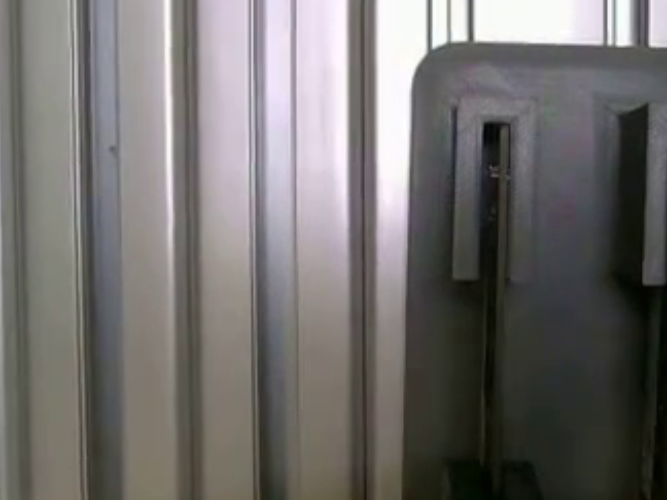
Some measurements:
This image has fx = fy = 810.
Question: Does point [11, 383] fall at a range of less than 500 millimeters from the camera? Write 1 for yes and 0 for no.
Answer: 1

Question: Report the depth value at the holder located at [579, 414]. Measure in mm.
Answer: It's about 174 millimeters away.

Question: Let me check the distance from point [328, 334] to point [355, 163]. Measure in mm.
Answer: My estimate is 39 millimeters.

